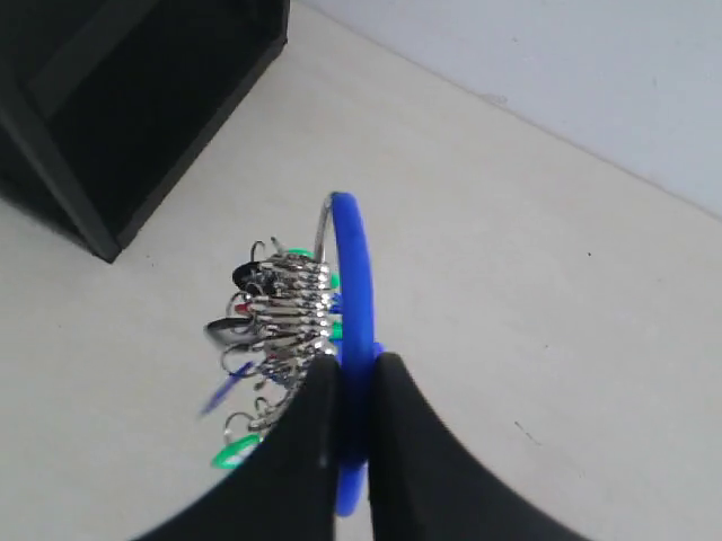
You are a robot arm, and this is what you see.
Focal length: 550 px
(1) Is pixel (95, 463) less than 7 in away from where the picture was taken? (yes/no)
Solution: no
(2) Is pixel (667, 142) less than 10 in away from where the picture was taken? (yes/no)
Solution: no
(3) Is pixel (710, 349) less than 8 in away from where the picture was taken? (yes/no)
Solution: no
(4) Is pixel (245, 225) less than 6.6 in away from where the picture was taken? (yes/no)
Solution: no
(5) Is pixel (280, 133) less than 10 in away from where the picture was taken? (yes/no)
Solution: no
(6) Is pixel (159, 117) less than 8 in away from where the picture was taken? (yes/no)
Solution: no
